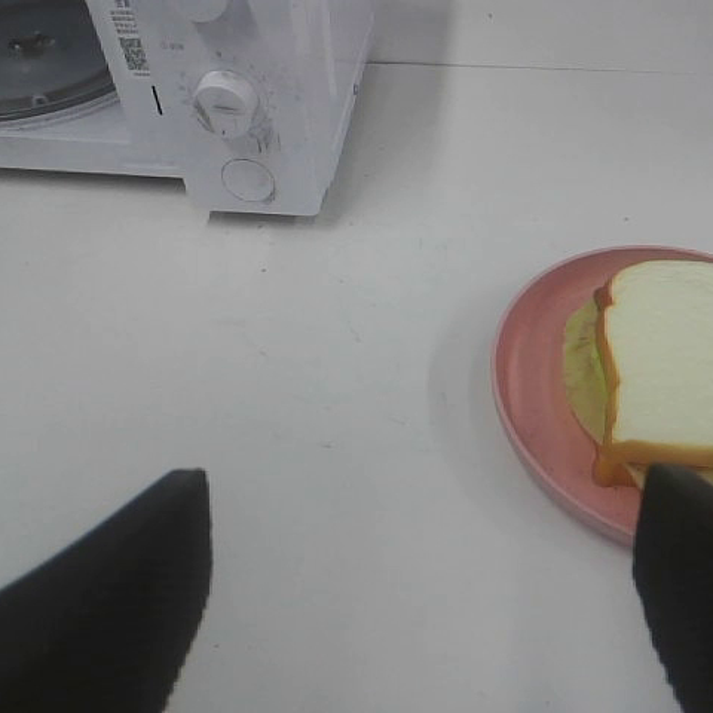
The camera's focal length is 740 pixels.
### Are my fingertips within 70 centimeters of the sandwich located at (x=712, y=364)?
Yes

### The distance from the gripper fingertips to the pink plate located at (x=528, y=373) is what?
0.329 meters

